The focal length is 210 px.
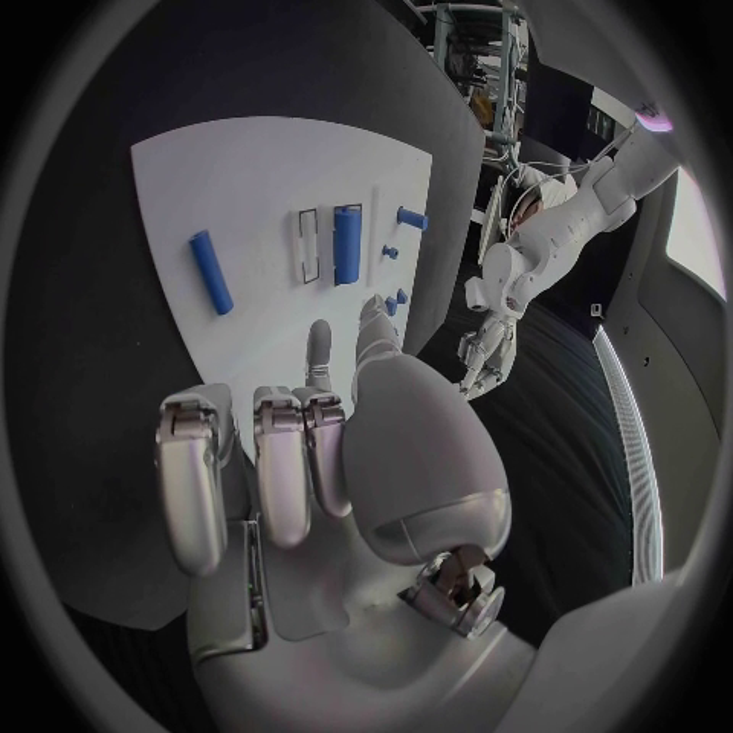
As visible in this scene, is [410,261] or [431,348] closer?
[410,261]

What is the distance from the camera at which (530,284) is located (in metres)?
0.278

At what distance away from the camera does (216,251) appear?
0.123m

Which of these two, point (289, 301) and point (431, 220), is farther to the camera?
point (431, 220)

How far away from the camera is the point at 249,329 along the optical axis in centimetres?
17.5

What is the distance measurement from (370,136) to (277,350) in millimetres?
224

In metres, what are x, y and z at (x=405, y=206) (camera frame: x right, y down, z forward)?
(0.070, -0.201, 0.283)

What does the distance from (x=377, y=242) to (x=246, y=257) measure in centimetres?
18.2

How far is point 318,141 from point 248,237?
0.097m

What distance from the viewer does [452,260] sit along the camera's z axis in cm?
60.6

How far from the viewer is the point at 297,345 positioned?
0.235 meters

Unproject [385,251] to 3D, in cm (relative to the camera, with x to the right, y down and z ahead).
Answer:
(3.6, -13.4, 28.0)

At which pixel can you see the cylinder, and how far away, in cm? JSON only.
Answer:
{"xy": [347, 243], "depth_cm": 19.0}

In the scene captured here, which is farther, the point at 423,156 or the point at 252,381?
the point at 423,156

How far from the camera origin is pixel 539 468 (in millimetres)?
696

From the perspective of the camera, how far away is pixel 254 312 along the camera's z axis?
0.565ft

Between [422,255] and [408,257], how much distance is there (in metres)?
0.080

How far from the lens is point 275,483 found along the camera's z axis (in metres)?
0.060
